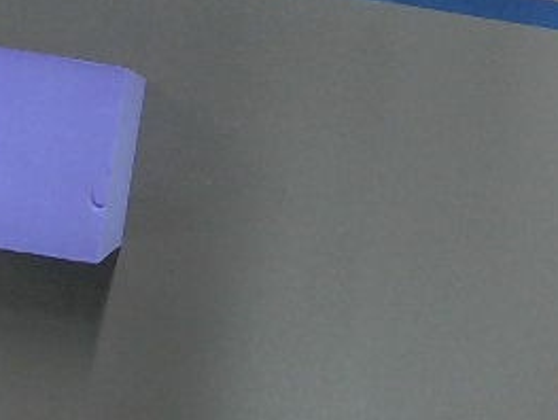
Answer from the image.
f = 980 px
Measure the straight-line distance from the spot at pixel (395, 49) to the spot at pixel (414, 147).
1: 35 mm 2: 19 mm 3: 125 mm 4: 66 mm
1
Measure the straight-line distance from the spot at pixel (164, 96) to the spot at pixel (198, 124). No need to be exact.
16 mm
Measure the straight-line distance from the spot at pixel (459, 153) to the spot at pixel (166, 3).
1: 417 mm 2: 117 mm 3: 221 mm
2
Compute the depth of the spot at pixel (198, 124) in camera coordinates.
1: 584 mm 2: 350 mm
2
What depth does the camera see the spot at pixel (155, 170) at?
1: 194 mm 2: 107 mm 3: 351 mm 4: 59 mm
3
